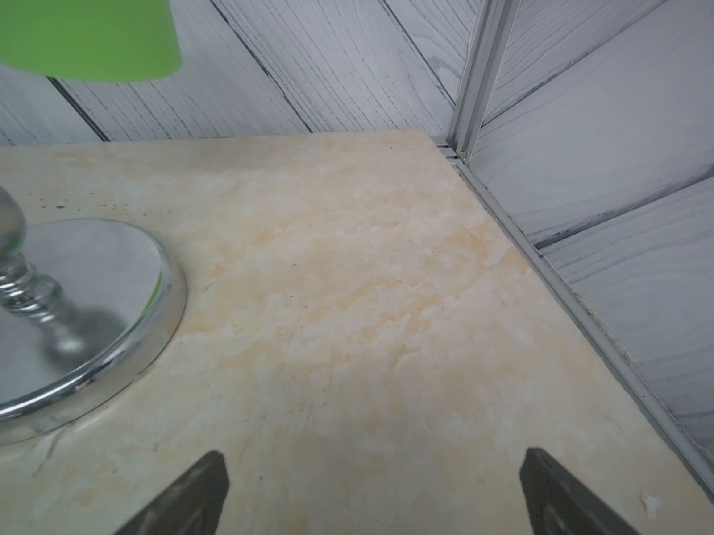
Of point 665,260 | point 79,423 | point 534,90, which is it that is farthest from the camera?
point 534,90

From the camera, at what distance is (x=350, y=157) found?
1.133 ft

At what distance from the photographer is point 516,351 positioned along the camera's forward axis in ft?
0.656

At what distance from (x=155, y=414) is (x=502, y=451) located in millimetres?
191

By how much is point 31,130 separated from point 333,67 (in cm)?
32.1

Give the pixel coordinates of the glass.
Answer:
(78, 36)

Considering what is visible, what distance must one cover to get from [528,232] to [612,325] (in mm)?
128

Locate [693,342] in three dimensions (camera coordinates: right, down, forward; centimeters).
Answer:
(25.6, 5.2, 20.8)

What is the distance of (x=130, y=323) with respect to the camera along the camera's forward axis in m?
0.172

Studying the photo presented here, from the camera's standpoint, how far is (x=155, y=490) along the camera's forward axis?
145 mm

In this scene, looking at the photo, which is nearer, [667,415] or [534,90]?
[667,415]

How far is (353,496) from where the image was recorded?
145 millimetres

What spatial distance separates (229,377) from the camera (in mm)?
181

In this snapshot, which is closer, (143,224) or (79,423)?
(79,423)

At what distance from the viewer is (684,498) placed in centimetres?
14.7

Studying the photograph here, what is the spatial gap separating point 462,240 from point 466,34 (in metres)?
0.254

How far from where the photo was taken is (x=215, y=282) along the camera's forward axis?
22.5cm

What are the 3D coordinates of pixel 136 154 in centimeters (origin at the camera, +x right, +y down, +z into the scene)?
(-22.1, -10.6, 32.4)
